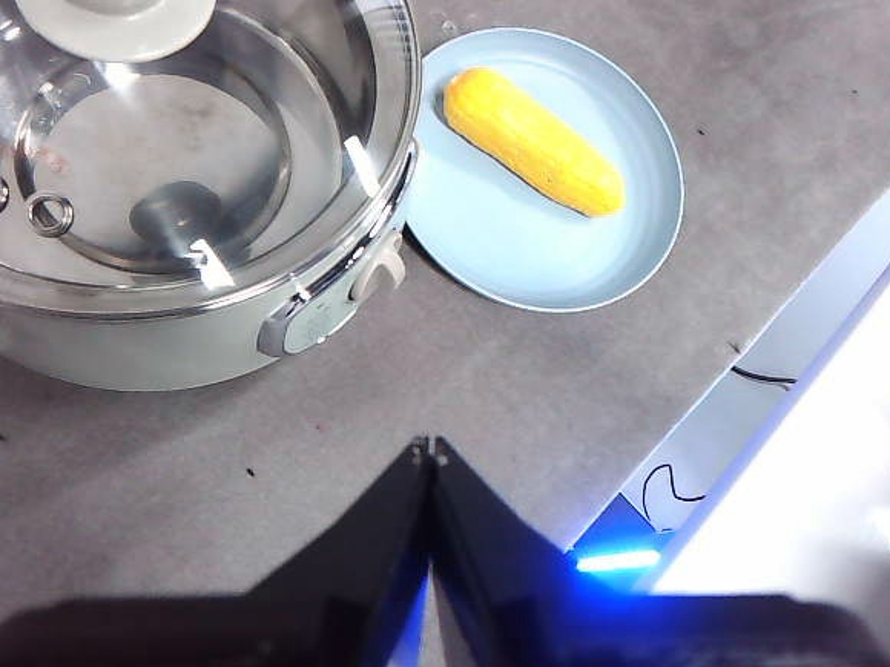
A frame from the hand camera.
how far is the yellow-orange corn seen at column 530, row 138 from the sage-green steamer seen at column 174, row 341 in real life About 25.6 cm.
gripper aperture needed for the yellow-orange corn? About 4.4 cm.
Depth comparison between the light-blue plate and the sage-green steamer: which is farther? The light-blue plate.
How long is the yellow-orange corn from one end to the other? About 13.4 cm.
I want to know how far the yellow-orange corn is from the camera. About 43.1 cm.
